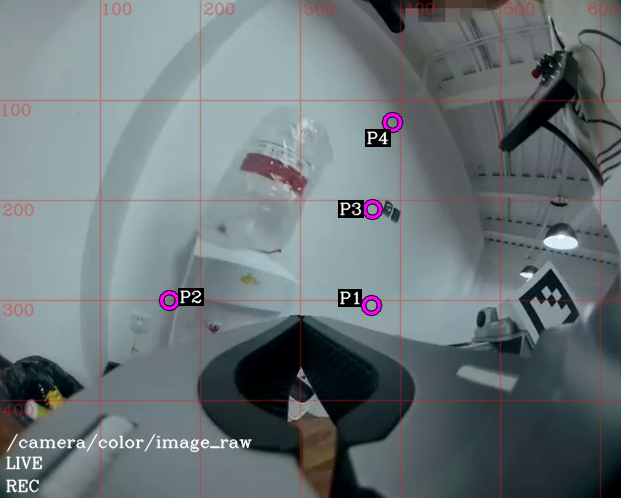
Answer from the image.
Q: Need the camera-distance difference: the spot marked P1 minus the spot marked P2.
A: Along the optical axis, the spot marked P1 lies beyond the spot marked P2 by 70.9 centimeters.
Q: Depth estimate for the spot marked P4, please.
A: The estimated depth of the spot marked P4 from the camera is 105.1 centimeters.
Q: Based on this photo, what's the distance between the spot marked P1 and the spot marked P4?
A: The estimated distance from the spot marked P4 to the spot marked P1 is 135.3 centimeters.
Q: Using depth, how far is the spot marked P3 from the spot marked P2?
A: The distance separating the spot marked P3 and the spot marked P2 is roughly 117.5 centimeters.
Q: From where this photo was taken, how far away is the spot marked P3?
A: The z-distance from the camera to the spot marked P3 is 108.3 centimeters.
